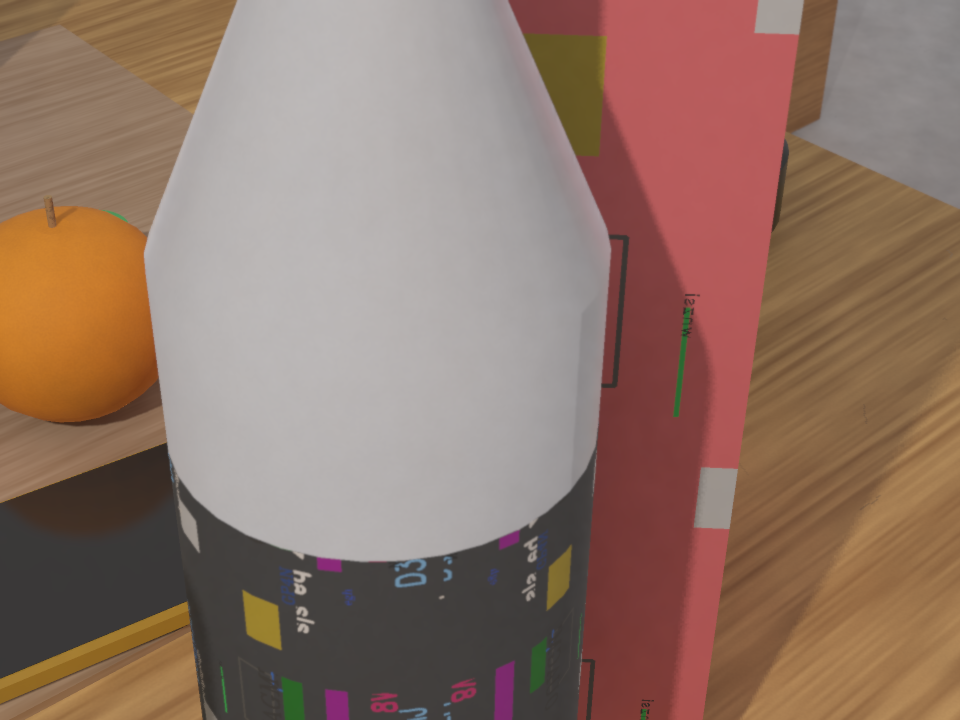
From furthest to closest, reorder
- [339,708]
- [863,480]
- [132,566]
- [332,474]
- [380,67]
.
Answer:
[863,480], [132,566], [339,708], [332,474], [380,67]

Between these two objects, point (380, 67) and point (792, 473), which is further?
point (792, 473)

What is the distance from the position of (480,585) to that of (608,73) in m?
0.094

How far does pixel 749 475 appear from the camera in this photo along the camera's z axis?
1.655 feet

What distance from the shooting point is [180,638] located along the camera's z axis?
0.444 metres

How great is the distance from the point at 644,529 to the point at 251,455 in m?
0.126

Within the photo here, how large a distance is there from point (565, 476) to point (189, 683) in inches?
7.99

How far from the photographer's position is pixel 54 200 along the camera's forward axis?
2.073 feet

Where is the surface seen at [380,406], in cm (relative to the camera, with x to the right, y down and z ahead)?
(-1.5, 0.7, 23.4)

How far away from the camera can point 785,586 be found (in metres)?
0.464

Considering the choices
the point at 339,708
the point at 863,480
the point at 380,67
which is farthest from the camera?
the point at 863,480

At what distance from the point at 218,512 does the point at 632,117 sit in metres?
0.103

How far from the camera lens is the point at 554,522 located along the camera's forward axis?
26.6 centimetres

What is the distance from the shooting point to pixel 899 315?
0.579 meters

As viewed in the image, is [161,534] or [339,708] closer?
[339,708]

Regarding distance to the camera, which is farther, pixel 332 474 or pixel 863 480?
pixel 863 480

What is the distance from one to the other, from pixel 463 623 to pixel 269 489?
0.136 ft

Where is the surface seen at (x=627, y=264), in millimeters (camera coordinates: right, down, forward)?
(29, -18, 308)

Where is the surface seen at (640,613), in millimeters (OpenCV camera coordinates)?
(36, 58, 363)

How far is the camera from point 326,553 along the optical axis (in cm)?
25.2

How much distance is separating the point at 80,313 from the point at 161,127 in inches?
8.80

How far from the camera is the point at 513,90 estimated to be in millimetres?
234

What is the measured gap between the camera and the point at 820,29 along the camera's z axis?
193.0cm
